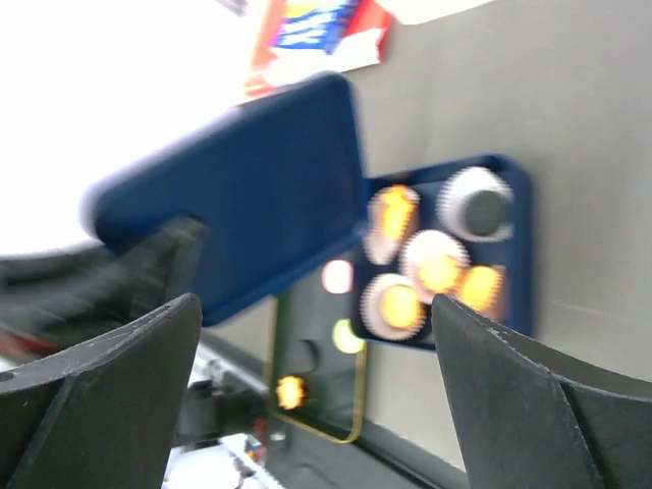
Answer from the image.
fingertips to the blue lid at column 272, row 178 along approach axis (centimeters): 13.3
lateral correction for the blue lid at column 272, row 178 (centimeters): left: 3.3
